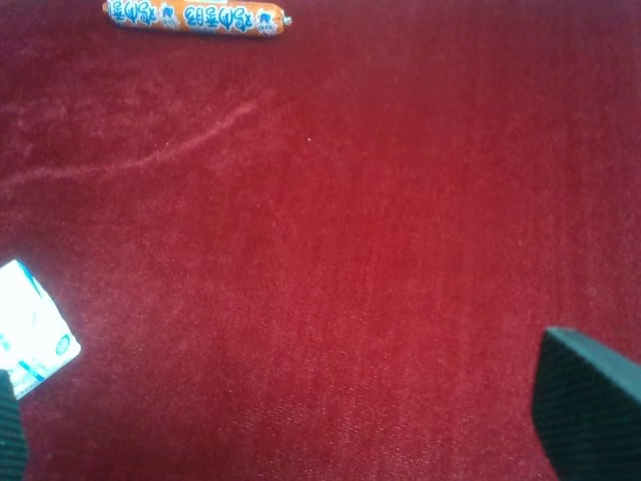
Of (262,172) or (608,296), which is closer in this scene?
(608,296)

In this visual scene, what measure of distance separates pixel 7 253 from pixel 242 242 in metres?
0.17

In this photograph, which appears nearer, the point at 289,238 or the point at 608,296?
the point at 608,296

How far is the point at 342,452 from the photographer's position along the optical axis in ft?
1.15

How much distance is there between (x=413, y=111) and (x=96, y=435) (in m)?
0.33

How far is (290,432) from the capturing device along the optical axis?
14.07 inches

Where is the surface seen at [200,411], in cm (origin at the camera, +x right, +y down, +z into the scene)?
(-7.5, 9.4, 36.8)

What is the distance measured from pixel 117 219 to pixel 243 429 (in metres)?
0.19

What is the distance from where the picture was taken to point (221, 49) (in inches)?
22.08

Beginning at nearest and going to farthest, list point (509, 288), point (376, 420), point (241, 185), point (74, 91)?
1. point (376, 420)
2. point (509, 288)
3. point (241, 185)
4. point (74, 91)

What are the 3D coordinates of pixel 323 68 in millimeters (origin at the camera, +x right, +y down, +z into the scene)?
(-3, -161, 537)

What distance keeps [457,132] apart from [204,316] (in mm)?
240

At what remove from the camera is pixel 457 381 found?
1.204 feet

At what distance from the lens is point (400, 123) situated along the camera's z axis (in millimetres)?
491

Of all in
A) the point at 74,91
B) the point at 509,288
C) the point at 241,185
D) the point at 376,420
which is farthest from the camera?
the point at 74,91

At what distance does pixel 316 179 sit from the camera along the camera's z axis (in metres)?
0.46

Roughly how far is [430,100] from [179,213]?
0.727 ft

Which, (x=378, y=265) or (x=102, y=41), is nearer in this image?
(x=378, y=265)

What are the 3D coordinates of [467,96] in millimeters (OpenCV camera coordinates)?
(115, -128, 505)

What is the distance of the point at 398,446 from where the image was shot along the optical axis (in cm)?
34.8

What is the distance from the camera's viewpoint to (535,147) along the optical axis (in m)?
0.47

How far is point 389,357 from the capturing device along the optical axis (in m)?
0.38

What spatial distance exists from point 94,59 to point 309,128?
0.22 m
